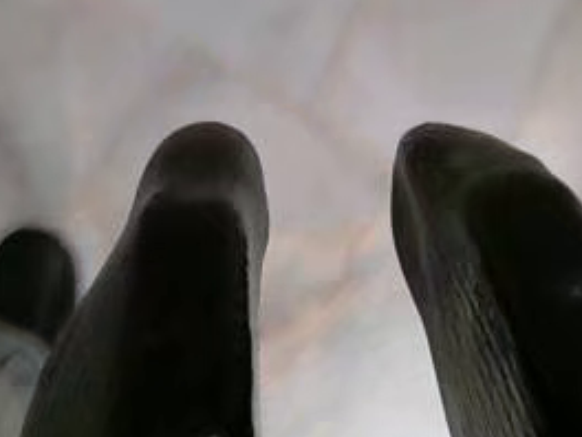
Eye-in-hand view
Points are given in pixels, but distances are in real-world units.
### Can you measure the point at <514, 76> to the point at <556, 69>?
About 3.4 centimeters, straight-line.

### What's the distance to the point at <300, 5> from the camera position?
Roughly 67.6 centimeters from the viewpoint.

### Between the point at <34, 84> and the point at <300, 5>, what's the distance?
About 21.3 centimeters apart.

### For this image, determine the depth of the point at <556, 69>.
Roughly 70.2 centimeters from the viewpoint.

### Estimate, in the real 3D scene, the distance from the point at <351, 285> to the point at <314, 250>.
I'd say 3.8 centimeters.

### the point at <34, 84> further than 40 centimeters from cam
Answer yes or no.
yes

### Guess how far the point at <514, 76> is from the lens.
Around 69.8 centimeters.

